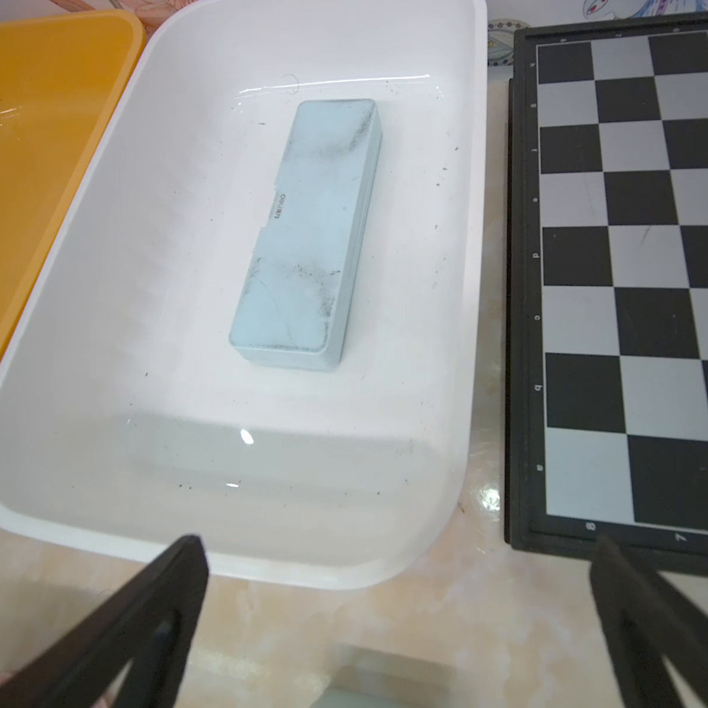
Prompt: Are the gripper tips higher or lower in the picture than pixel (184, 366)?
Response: lower

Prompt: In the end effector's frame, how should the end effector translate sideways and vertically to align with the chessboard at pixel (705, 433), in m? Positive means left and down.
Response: [-0.137, 0.028]

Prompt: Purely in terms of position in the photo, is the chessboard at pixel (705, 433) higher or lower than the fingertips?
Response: higher

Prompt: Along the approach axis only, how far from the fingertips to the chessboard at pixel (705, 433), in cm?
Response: 8.2

